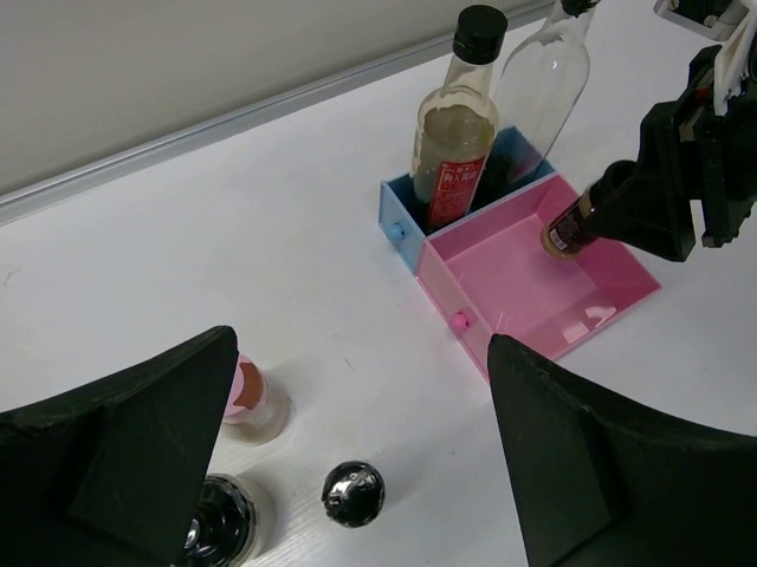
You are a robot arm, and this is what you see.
the depth at the small dark-capped jar seen at (353, 491)? [centimeters] Leave out the unit. Answer: 30.1
Which is at a greater distance from the camera, the pink-capped jar seen at (243, 396) or the wide dark-capped jar seen at (219, 534)? Answer: pink-capped jar
Measure the width of the small dark-capped jar seen at (353, 491) from the image. [centimeters] Leave out the unit. Answer: 4.1
